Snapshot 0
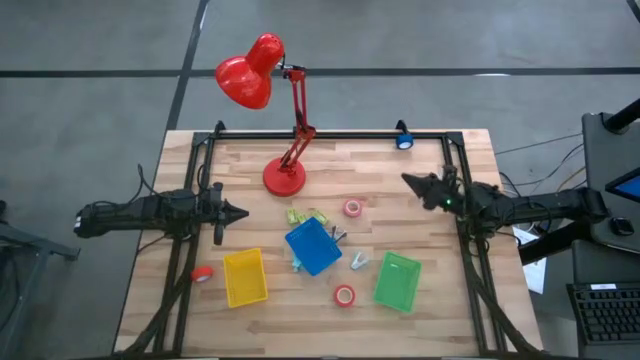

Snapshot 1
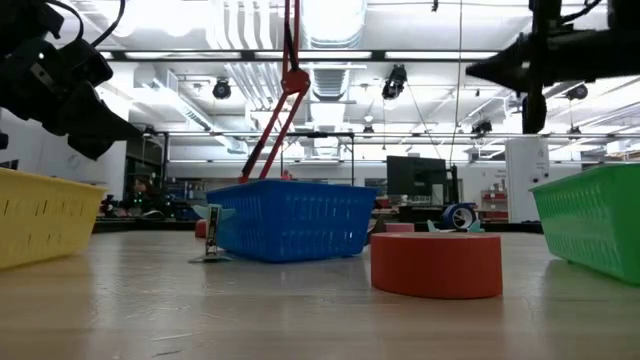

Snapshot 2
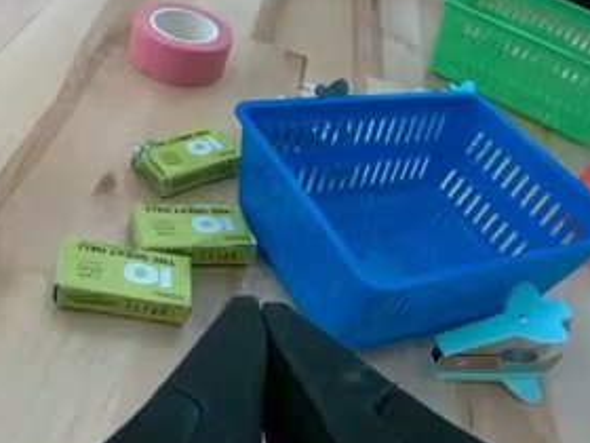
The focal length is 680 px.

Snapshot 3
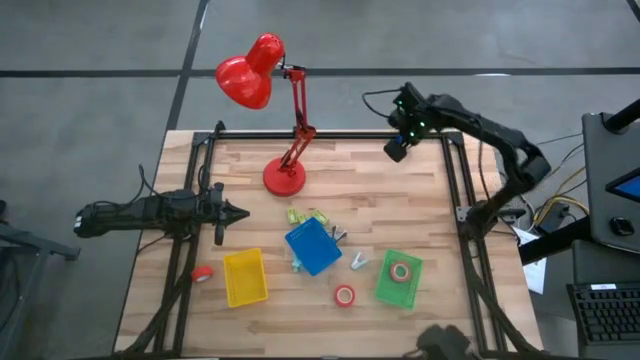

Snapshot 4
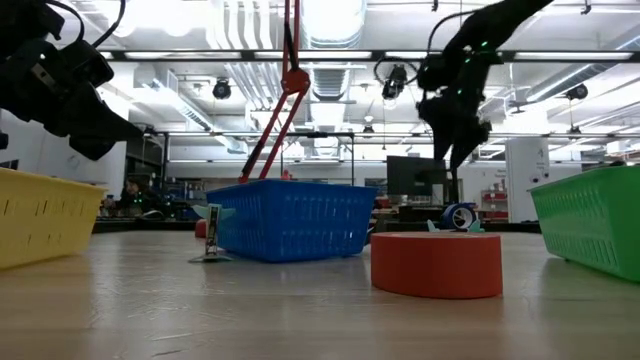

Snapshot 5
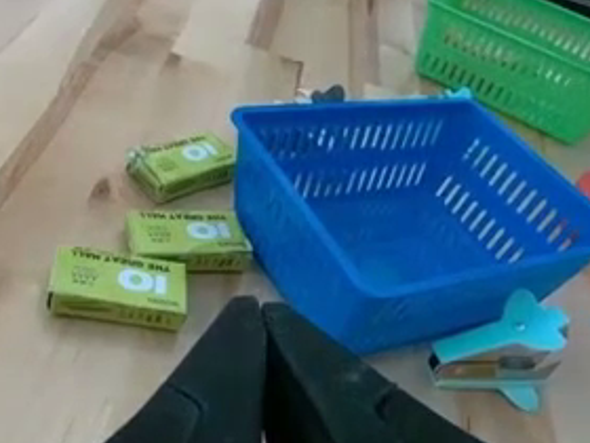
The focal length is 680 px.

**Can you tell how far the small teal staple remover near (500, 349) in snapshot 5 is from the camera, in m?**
Approximately 0.328 m.

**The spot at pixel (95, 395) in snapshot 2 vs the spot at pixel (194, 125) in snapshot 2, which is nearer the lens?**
The spot at pixel (95, 395) in snapshot 2.

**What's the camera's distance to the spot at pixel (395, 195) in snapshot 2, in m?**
Approximately 0.419 m.

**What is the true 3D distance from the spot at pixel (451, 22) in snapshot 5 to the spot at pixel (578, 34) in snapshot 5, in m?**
Approximately 0.145 m.

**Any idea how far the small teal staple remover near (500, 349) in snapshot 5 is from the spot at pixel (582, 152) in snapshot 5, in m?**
Approximately 0.296 m.

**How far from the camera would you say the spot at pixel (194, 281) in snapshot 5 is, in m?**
Approximately 0.329 m.

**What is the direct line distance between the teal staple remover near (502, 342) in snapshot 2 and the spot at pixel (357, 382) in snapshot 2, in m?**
Approximately 0.270 m.

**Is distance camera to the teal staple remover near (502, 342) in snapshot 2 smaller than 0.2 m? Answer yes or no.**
No.

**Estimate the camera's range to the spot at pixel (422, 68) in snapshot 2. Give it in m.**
Approximately 0.579 m.

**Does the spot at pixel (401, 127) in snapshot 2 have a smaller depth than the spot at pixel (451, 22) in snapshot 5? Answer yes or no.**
Yes.

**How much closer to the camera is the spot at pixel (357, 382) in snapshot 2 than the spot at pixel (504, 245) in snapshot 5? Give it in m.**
0.318 m.

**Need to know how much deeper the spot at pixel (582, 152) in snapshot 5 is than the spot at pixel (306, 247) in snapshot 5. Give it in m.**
Approximately 0.270 m.

